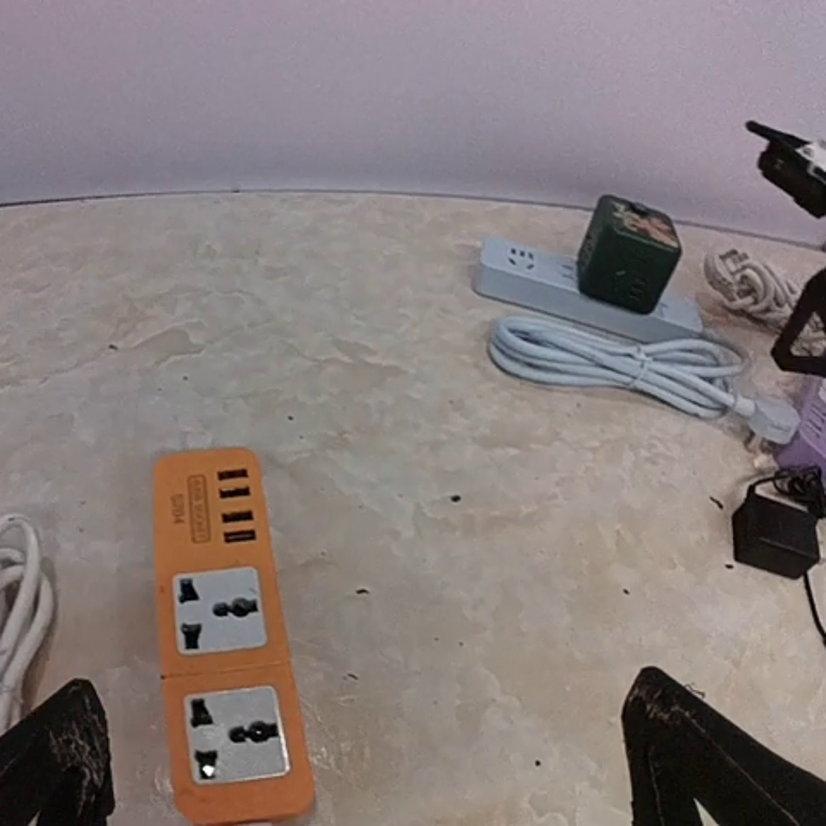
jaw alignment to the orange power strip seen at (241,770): Left: 4.0 cm / down: 10.1 cm
